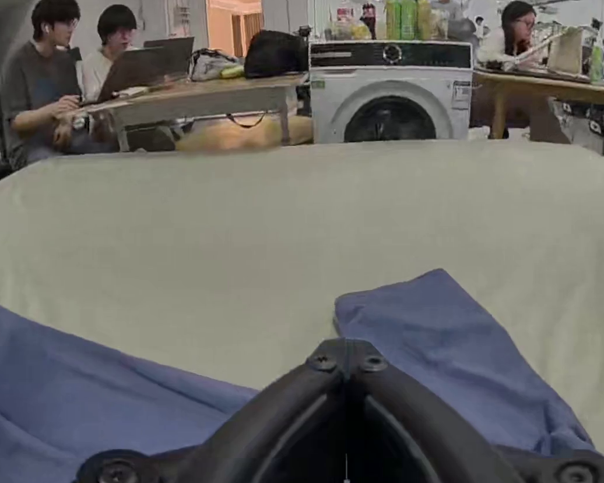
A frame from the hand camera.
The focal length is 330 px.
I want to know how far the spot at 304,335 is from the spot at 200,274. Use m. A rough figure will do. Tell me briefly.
About 0.17 metres apart.
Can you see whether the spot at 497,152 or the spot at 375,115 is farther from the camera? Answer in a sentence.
That would be the spot at 375,115.
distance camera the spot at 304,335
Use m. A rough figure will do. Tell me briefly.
About 0.31 metres.
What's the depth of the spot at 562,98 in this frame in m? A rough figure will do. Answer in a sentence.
Its depth is about 0.92 metres.
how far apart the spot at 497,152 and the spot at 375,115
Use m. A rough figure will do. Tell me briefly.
0.52 metres or so.
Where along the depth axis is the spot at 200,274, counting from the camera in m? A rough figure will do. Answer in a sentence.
It's 0.40 metres away.
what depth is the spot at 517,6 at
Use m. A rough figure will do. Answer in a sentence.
The camera is 1.29 metres from the spot at 517,6.
